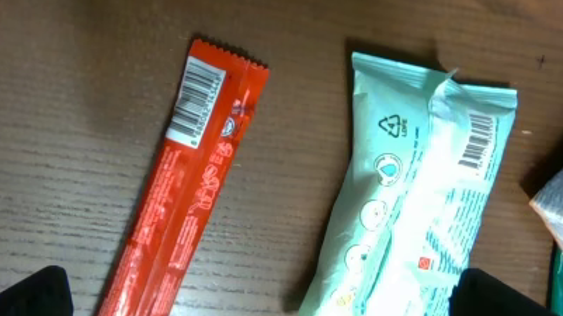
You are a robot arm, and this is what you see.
Question: What's the z-distance of the point at <372, 224> from the camera? Tell me briefly.
Answer: I'd say 7.4 in.

Question: What's the z-distance of the point at <452, 131> from the camera? Tell me briefly.
Answer: It's 7.6 in away.

Question: Given 3.9 in, is the point at <441, 10> nearer the camera than that? Return a boolean.
Answer: false

Question: What's the depth of the point at <302, 37> in this frame? Tell me briefly.
Answer: It's about 7.5 in away.

Question: Given the point at <494, 194> and the point at <396, 145>, return the one closer to the camera. Tell me briefly.
Answer: Looks like the point at <396, 145>.

Question: How much distance separates the camera from the point at <417, 173>? Tell me briefly.
Answer: It's roughly 7.4 in from the lens.

